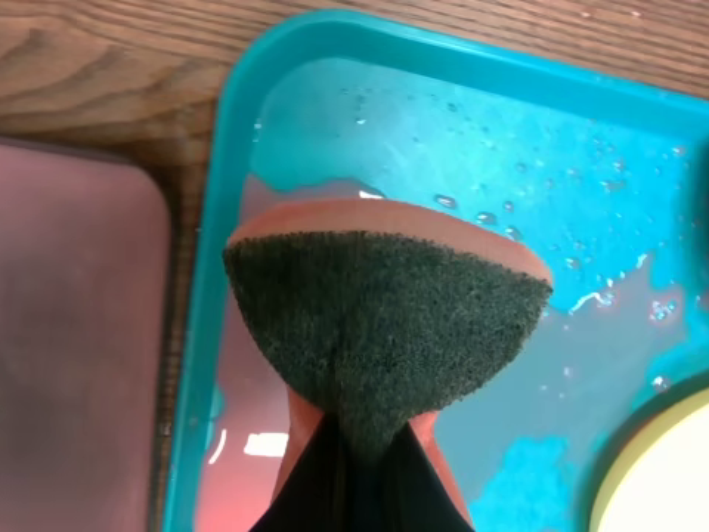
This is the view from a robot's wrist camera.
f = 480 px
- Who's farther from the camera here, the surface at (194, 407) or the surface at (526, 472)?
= surface at (526, 472)
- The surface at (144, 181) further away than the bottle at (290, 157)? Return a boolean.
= not in the image
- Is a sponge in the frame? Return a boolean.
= true
